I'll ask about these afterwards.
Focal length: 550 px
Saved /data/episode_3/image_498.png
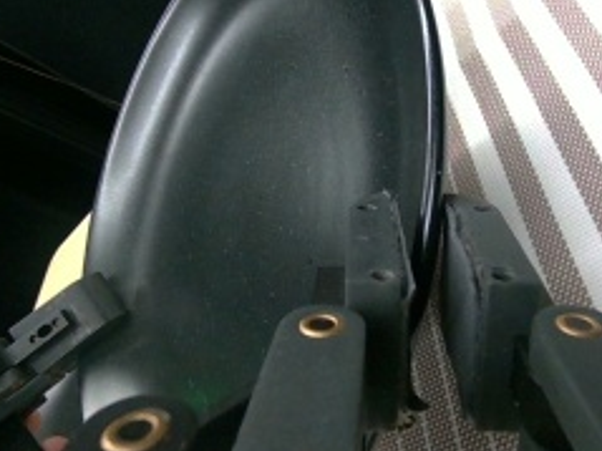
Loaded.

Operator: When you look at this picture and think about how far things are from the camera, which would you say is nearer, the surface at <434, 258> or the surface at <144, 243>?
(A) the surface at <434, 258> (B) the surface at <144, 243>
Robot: (A)
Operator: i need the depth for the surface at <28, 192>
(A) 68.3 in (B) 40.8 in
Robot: (A)
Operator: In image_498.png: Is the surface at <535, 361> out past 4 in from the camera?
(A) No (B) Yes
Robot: (A)
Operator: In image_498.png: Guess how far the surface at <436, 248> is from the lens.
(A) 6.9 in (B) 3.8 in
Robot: (B)
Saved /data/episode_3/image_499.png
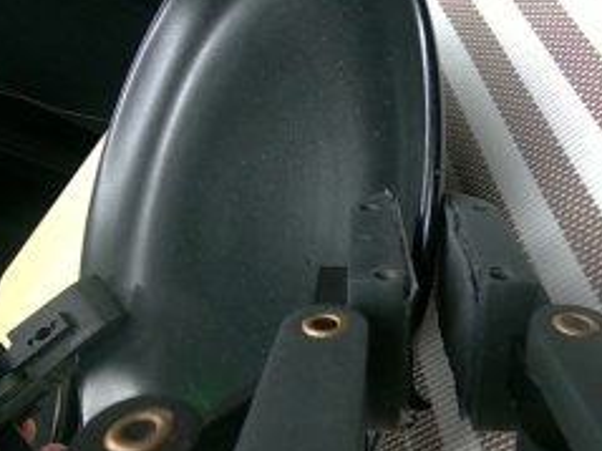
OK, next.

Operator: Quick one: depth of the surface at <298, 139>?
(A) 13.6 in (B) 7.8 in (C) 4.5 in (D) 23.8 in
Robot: (B)
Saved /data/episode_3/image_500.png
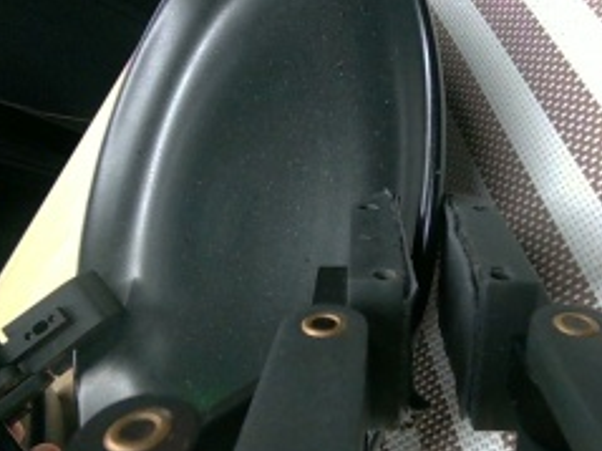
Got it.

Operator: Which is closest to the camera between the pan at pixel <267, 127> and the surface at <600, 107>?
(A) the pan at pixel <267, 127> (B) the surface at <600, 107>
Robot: (B)
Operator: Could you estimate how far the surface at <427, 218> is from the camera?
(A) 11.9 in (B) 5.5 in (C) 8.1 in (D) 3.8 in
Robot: (D)
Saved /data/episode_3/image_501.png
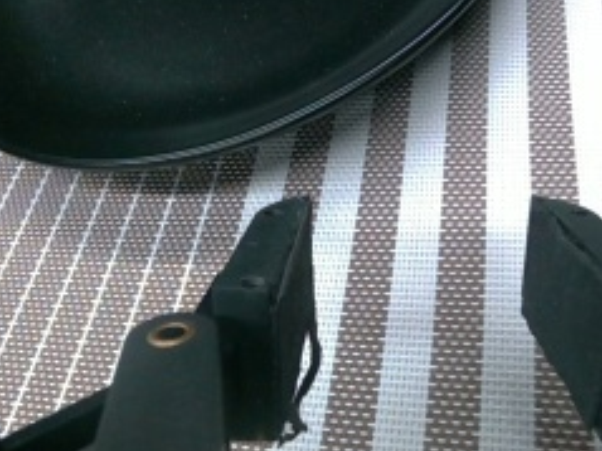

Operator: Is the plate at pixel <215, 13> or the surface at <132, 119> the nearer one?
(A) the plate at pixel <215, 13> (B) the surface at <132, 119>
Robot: (B)
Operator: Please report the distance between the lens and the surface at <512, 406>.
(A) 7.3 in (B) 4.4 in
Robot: (B)
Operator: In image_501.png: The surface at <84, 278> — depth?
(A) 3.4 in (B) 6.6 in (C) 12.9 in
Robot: (B)
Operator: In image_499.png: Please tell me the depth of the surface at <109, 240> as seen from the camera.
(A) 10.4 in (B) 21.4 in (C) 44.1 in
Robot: (A)
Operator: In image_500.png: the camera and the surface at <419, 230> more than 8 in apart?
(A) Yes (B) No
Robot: (B)
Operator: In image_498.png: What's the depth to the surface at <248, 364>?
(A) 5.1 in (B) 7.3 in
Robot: (B)
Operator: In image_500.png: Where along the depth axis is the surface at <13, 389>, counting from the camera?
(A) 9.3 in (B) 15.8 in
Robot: (A)
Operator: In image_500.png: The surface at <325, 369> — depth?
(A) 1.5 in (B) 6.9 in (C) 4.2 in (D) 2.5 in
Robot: (D)
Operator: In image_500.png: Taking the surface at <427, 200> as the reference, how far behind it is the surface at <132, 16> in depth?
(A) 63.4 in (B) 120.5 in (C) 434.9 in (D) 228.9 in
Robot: (A)
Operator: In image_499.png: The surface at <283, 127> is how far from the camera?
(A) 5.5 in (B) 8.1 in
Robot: (B)
